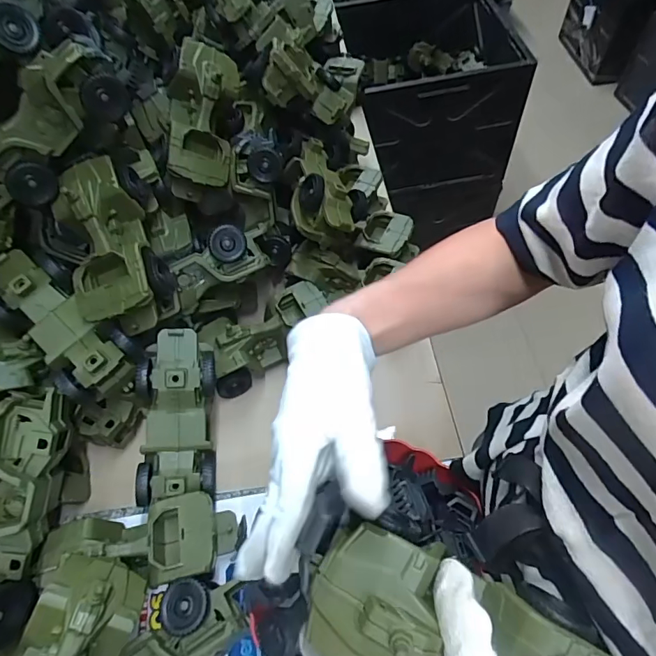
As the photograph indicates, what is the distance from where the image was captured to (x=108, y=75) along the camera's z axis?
45.1 centimetres

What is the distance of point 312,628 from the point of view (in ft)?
0.84

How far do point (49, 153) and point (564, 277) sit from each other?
48.6cm

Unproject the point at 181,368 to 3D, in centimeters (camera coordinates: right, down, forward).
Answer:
(-15.8, 4.4, 49.4)

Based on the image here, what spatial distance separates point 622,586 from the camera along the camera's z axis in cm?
25.7

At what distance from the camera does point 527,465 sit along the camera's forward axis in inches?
13.89

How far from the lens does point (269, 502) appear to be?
28.6 centimetres

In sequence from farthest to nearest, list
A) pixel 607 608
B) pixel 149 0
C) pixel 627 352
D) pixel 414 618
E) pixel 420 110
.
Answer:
pixel 420 110 → pixel 149 0 → pixel 607 608 → pixel 414 618 → pixel 627 352

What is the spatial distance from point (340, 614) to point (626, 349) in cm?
20.0

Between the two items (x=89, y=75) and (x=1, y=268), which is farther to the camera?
(x=1, y=268)

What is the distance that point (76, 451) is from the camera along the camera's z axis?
547 mm

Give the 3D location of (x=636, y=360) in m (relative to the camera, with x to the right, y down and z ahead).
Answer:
(0.135, 0.014, 0.200)

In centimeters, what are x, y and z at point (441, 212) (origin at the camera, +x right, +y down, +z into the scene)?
(32.7, -33.3, 131.9)

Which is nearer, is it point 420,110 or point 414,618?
point 414,618

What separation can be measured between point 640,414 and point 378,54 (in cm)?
132.5

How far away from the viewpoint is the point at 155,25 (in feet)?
2.08

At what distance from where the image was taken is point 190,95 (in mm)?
571

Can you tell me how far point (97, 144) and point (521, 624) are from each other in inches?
23.76

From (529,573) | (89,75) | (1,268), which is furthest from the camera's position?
(1,268)

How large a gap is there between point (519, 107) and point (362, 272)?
81.0 centimetres

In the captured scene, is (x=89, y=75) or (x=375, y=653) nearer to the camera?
(x=375, y=653)

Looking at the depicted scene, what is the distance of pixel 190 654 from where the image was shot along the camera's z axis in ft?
1.29

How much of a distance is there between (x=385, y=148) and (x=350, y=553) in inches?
40.08
